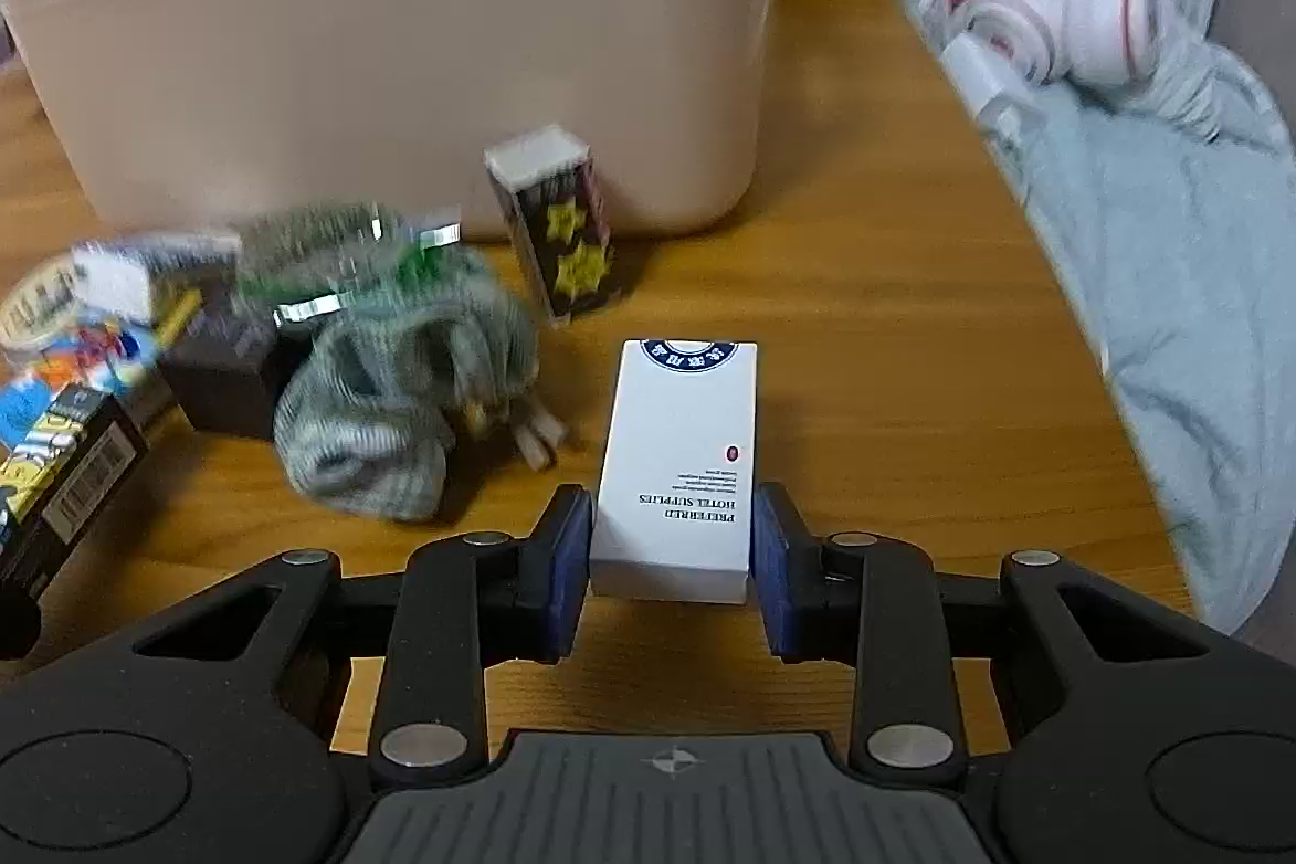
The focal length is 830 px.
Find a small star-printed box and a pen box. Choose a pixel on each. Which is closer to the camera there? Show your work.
Small star-printed box: pixel (559, 235), depth ≈ 23.8 cm
Pen box: pixel (51, 478), depth ≈ 16.0 cm
Comparison: 16.0 < 23.8
Closer to the camera: pen box
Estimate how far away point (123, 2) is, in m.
0.206
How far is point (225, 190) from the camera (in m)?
0.264
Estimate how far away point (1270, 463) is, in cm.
40.1
